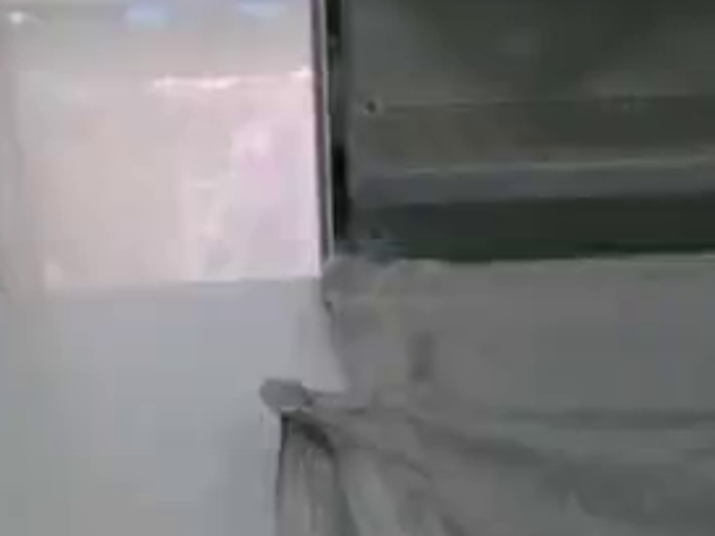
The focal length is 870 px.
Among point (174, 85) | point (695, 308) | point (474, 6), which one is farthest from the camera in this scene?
point (174, 85)

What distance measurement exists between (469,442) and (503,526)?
1.70 inches

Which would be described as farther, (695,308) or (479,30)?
(479,30)

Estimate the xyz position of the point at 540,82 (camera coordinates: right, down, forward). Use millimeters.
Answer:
(279, -281, 1379)

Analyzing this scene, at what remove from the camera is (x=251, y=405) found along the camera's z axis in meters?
0.337

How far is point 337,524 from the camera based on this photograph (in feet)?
0.846

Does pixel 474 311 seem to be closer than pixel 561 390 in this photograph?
No

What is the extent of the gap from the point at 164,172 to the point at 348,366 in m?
1.296

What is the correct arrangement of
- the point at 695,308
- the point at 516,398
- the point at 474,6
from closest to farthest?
the point at 516,398 < the point at 695,308 < the point at 474,6

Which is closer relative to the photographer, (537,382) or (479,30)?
(537,382)

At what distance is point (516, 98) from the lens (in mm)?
1389

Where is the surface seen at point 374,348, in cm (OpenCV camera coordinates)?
(0.7, 3.6, 38.2)

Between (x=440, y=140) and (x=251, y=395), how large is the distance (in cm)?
85.8

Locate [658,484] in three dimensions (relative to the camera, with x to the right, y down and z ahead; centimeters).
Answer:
(9.4, 6.8, 26.8)

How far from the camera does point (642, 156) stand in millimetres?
1055

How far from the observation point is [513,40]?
1355mm

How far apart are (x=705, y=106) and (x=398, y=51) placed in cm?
46.1

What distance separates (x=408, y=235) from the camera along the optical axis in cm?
141.5

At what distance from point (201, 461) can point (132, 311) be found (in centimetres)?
16.3

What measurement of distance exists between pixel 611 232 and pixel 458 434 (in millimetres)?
1188

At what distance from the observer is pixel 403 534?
0.244 m

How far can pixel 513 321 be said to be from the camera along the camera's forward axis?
1.332ft

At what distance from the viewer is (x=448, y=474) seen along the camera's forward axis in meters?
0.283
